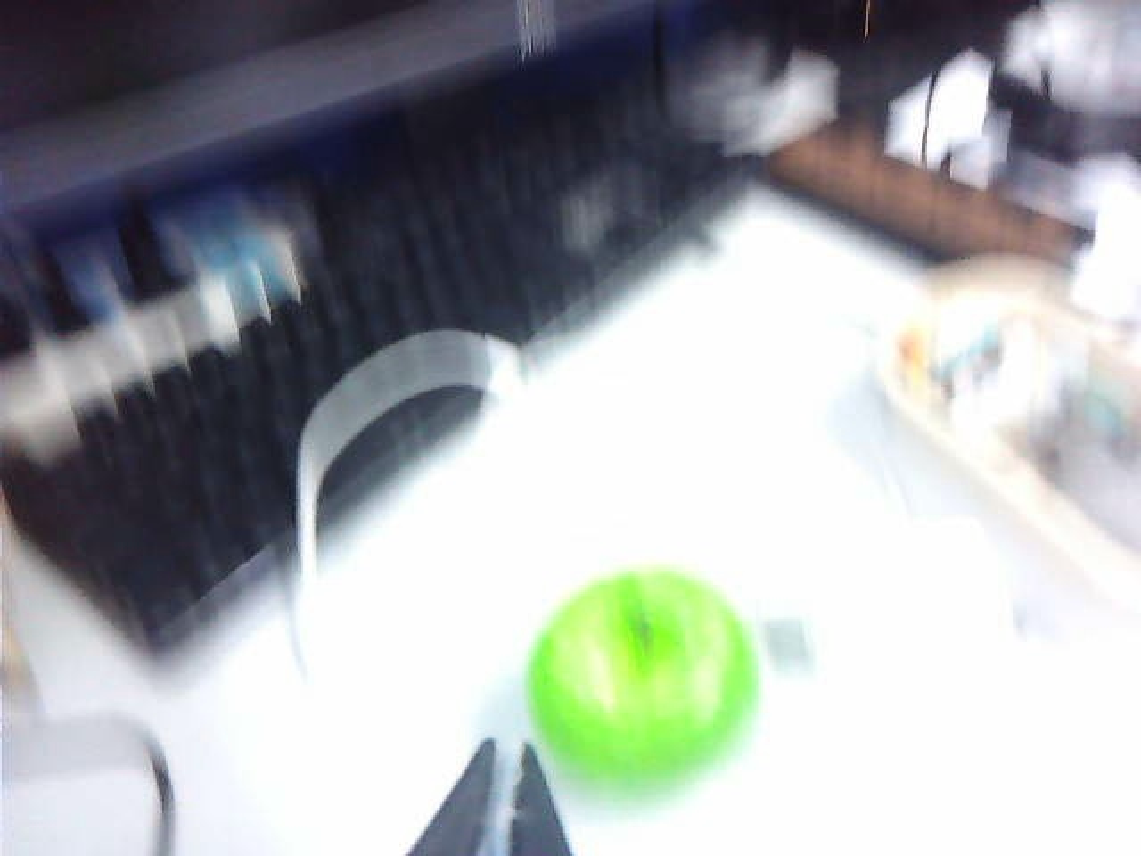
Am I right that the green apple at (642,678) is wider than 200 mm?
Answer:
no
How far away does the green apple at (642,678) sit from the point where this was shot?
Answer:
24.0 cm from the camera.
